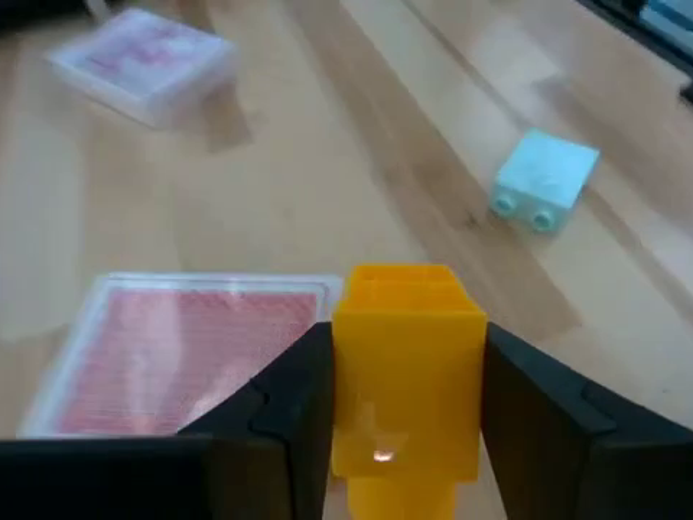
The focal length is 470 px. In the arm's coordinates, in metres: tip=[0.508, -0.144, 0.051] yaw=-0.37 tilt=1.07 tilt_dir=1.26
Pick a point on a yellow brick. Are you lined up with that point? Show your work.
Yellow brick: at (403, 379)
Where the gripper would land, going straight down: (408, 345)
Error right in the picture ≈ -0.002 m
Error up in the picture ≈ -0.014 m
Picture right, in the arm's axes = (cos(yaw), sin(yaw)) = (cos(-0.37), sin(-0.37)) = (0.932, -0.362)
Picture up, in the arm's axes = (-sin(yaw), cos(yaw)) = (0.362, 0.932)
Move = error right × picture right + error up × picture up = -0.002 × (0.932, -0.362) + (-0.014) × (0.362, 0.932) = (-0.007, -0.012) m
Target = tip + move = (0.508, -0.144) + (-0.007, -0.012) = (0.501, -0.156) m
Distance to move = √((-0.007)² + (-0.012)²) = 0.014 m
Lined up (within 0.02 m)? 0.014 < 0.02, so yes
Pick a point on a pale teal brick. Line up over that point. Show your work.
Pale teal brick: at (545, 179)
Where the gripper would land, going straight down: (408, 345)
Error right in the picture ≈ 0.059 m
Error up in the picture ≈ 0.094 m
Picture right, in the arm's axes = (cos(yaw), sin(yaw)) = (cos(-0.37), sin(-0.37)) = (0.932, -0.362)
Picture up, in the arm's axes = (-sin(yaw), cos(yaw)) = (0.362, 0.932)
Move = error right × picture right + error up × picture up = 0.059 × (0.932, -0.362) + 0.094 × (0.362, 0.932) = (0.089, 0.066) m
Target = tip + move = (0.508, -0.144) + (0.089, 0.066) = (0.597, -0.078) m
Distance to move = √(0.089² + 0.066²) = 0.111 m
Lined up before moving (within 0.02 m)? 0.111 ≥ 0.02, so no
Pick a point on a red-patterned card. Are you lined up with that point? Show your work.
Red-patterned card: at (182, 354)
Where the gripper would land, going straight down: (408, 345)
Error right in the picture ≈ -0.073 m
Error up in the picture ≈ 0.019 m
Picture right, in the arm's axes = (cos(yaw), sin(yaw)) = (cos(-0.37), sin(-0.37)) = (0.932, -0.362)
Picture up, in the arm's axes = (-sin(yaw), cos(yaw)) = (0.362, 0.932)
Move = error right × picture right + error up × picture up = -0.073 × (0.932, -0.362) + 0.019 × (0.362, 0.932) = (-0.061, 0.044) m
Target = tip + move = (0.508, -0.144) + (-0.061, 0.044) = (0.447, -0.100) m
Distance to move = √((-0.061)² + 0.044²) = 0.075 m
Lined up (within 0.02 m)? 0.075 ≥ 0.02, so no
